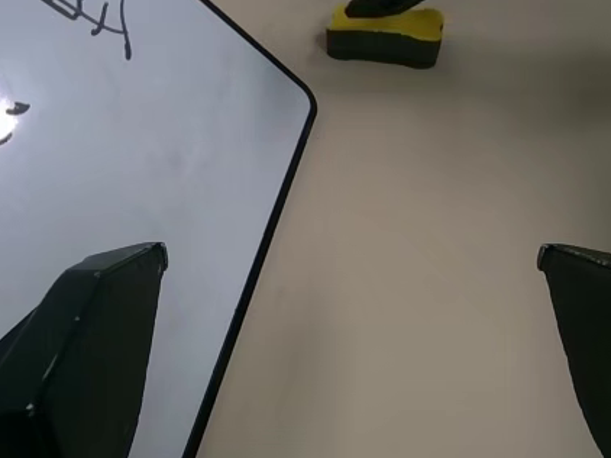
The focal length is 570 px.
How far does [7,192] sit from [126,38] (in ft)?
0.273

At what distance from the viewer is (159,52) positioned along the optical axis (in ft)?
0.773

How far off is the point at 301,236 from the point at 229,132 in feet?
0.188

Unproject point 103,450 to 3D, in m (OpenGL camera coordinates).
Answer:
(-0.025, -0.028, -0.072)

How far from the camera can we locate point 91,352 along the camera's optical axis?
69mm

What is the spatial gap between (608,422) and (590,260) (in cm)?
2.4

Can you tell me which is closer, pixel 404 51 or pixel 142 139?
pixel 142 139

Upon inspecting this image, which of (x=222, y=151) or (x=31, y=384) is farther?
(x=222, y=151)

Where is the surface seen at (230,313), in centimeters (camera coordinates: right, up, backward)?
(-3.0, -3.4, -23.3)

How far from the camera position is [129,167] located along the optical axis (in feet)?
0.692

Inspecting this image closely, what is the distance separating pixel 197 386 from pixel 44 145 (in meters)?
0.101

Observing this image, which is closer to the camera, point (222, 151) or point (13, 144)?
point (13, 144)

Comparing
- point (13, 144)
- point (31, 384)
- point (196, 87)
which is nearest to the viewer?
point (31, 384)

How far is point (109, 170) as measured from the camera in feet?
0.667

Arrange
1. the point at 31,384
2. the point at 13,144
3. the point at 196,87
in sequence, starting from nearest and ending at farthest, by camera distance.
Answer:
the point at 31,384 → the point at 13,144 → the point at 196,87

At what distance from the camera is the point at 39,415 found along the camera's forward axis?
0.059 meters

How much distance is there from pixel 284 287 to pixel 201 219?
0.045 m

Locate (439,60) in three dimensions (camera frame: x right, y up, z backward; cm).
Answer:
(8.1, 10.2, -34.3)

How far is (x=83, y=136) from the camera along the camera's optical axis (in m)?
0.199

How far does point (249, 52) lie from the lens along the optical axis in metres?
0.284

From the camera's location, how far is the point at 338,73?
13.20 inches

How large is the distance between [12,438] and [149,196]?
16.4 cm

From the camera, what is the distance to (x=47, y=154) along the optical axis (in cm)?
18.7
